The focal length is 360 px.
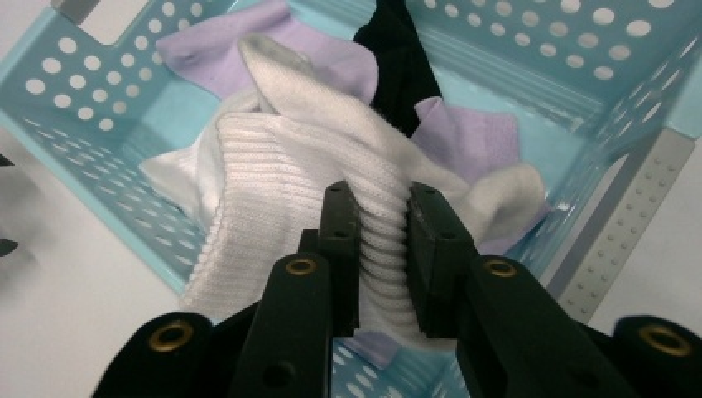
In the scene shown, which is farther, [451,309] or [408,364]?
[408,364]

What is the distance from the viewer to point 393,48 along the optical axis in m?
0.204

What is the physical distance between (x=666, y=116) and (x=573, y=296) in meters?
0.069

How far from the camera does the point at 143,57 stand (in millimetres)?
248

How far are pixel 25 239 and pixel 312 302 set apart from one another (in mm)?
318

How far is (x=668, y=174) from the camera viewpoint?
11.3 cm

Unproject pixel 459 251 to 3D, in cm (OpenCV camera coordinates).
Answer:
(2.3, 1.1, 7.4)

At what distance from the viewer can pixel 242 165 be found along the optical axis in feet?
0.418

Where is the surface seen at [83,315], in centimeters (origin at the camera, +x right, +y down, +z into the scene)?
(-18.1, 8.0, 24.3)

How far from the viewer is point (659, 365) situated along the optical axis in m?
0.051

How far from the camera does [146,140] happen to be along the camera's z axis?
0.265 meters

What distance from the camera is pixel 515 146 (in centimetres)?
19.7

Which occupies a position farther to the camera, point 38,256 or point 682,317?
point 38,256

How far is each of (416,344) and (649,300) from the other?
0.157 meters

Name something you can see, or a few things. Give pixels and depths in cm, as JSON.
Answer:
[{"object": "ribbed white sock", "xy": [283, 158], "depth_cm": 12.6}]

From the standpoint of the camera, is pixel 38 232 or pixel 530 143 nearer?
pixel 530 143

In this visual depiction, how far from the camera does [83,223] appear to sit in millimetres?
262

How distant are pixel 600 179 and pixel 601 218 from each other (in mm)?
28
